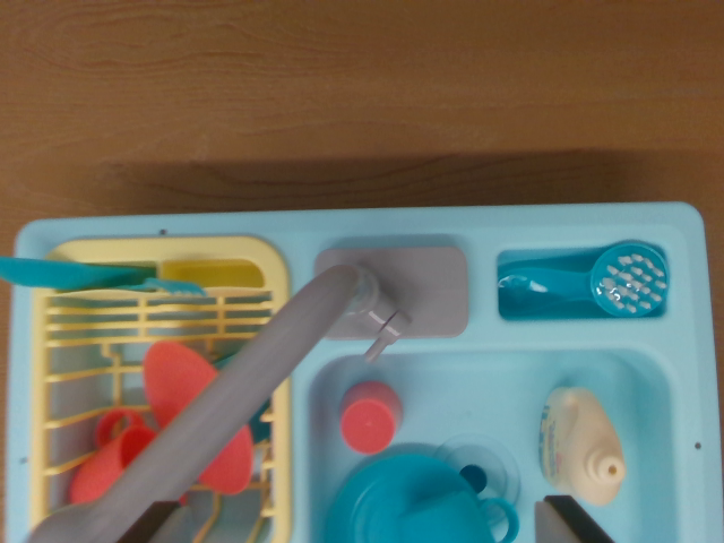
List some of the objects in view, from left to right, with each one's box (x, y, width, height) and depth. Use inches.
- blue toy sink: [6, 204, 718, 339]; 15.6 in
- gray toy faucet: [28, 265, 382, 278]; 8.0 in
- yellow dish rack: [29, 236, 263, 307]; 16.4 in
- red cup: [69, 408, 87, 95]; 15.1 in
- teal plastic fork: [113, 277, 94, 19]; 13.9 in
- red plate: [144, 342, 109, 152]; 15.6 in
- red cup: [341, 381, 62, 74]; 15.2 in
- blue scrub brush: [498, 242, 171, 75]; 14.5 in
- white plastic bottle: [540, 388, 86, 118]; 14.0 in

